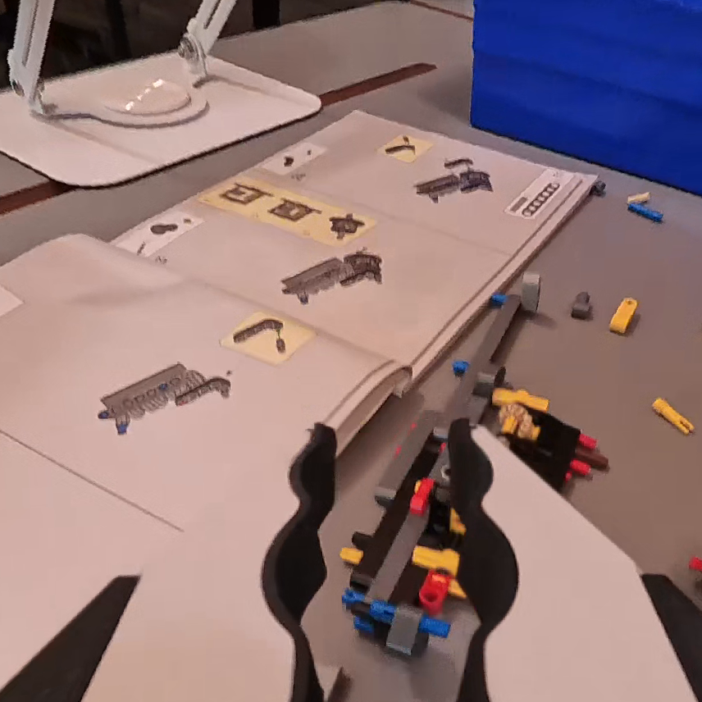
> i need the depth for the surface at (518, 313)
Somewhere near 35.4cm.
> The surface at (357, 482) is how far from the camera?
25.4cm.
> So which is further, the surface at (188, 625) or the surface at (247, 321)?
The surface at (247, 321) is farther.
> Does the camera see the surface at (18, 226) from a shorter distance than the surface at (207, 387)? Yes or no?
No
